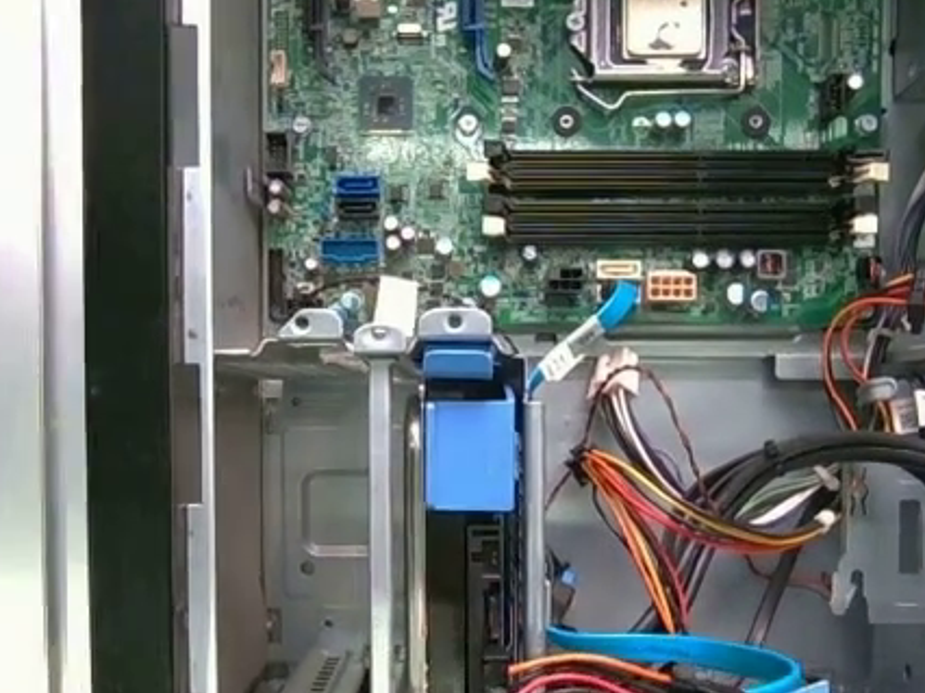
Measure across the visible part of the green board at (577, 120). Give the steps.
Actual size ~ 24.5 cm
Edge pixels: (268, 120), (878, 120)
Size in pixels = 878 - 268 = 610 px
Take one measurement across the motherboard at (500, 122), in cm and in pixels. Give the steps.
Actual size ~ 24.6 cm
Edge pixels: (268, 122), (880, 122)
Size in pixels = 880 - 268 = 612 px
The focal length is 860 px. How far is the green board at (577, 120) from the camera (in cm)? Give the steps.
Depth = focal length * actual size / size in pixels = 860 * 24.5 / 610 = 34.5 cm
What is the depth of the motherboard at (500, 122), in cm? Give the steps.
Depth = focal length * actual size / size in pixels = 860 * 24.6 / 612 = 34.6 cm
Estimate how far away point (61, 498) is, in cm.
37.0
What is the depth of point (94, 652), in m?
0.193
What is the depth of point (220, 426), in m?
0.295
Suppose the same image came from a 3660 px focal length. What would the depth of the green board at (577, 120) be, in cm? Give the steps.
Depth = focal length * actual size / size in pixels = 3660 * 24.5 / 610 = 147.0 cm
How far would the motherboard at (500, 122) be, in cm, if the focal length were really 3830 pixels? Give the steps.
Depth = focal length * actual size / size in pixels = 3830 * 24.6 / 612 = 154.0 cm
